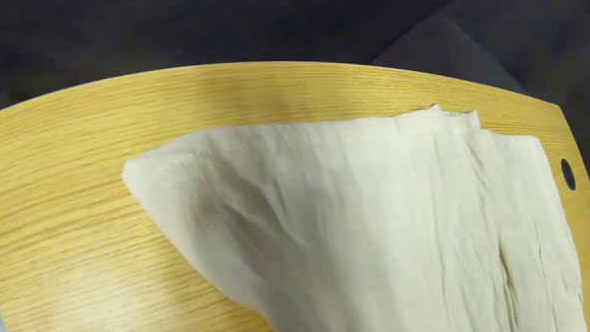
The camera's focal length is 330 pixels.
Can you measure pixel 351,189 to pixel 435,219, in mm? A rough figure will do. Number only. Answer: 73
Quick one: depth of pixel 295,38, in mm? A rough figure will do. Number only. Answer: 551
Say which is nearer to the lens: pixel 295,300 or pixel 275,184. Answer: pixel 295,300
